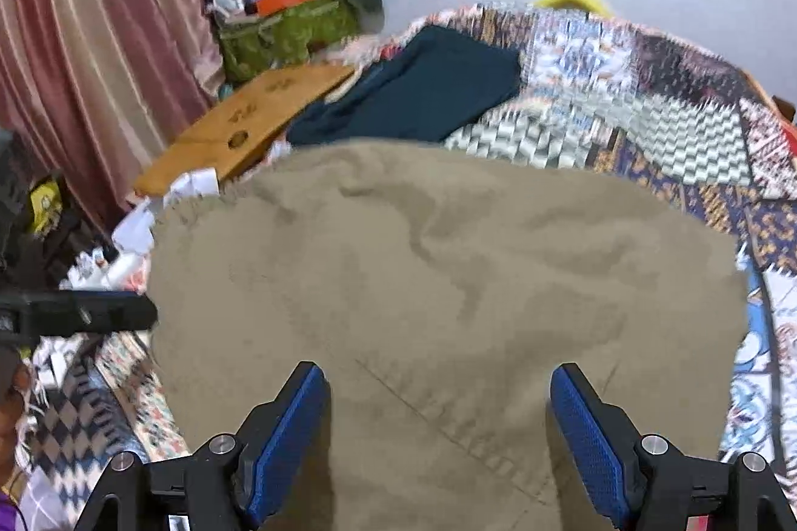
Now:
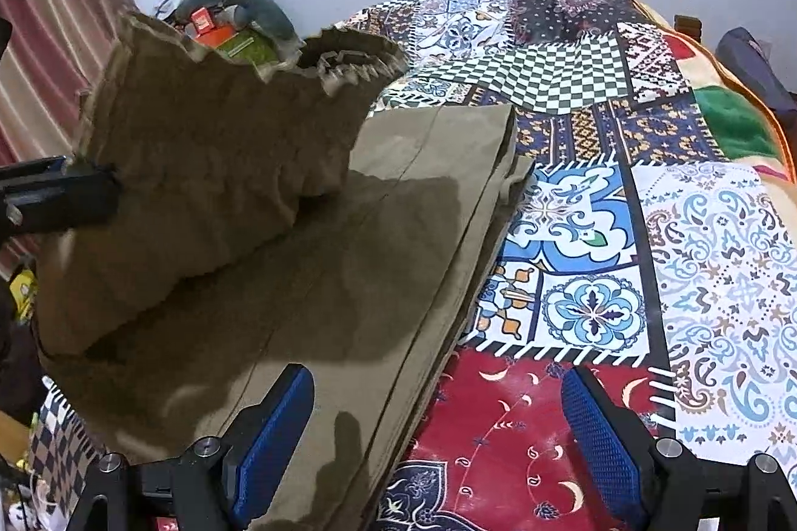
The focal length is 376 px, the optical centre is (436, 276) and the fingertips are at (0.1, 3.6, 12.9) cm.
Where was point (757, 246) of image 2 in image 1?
out of view
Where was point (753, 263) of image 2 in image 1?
out of view
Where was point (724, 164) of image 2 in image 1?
out of view
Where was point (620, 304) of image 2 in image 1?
[751, 409]
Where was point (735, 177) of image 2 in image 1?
out of view
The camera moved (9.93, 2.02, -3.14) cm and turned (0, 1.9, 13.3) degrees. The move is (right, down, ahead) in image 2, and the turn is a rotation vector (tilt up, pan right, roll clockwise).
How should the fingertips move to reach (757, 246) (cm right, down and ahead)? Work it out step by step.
Match in image 1: out of view, so can't triangulate
Depth ≈ 16.3 cm
Right of the camera ≈ 19.3 cm
Down from the camera ≈ -1.8 cm
Offset = (right, down, depth) - fingertips = (19.3, -1.8, 16.3) - (0.1, 3.6, 12.9) = (19.2, -5.4, 3.4) cm
Between the fingers? no
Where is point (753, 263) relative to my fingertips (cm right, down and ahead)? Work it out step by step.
Match in image 1: out of view, so can't triangulate
Depth ≈ 15.9 cm
Right of the camera ≈ 18.3 cm
Down from the camera ≈ -0.7 cm
Offset = (right, down, depth) - fingertips = (18.3, -0.7, 15.9) - (0.1, 3.6, 12.9) = (18.2, -4.3, 3.0) cm
Between the fingers? no
